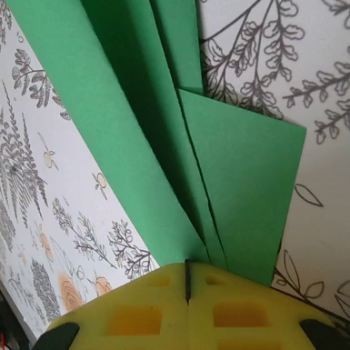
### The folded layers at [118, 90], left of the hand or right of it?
left

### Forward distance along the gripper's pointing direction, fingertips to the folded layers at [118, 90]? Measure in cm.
1.2

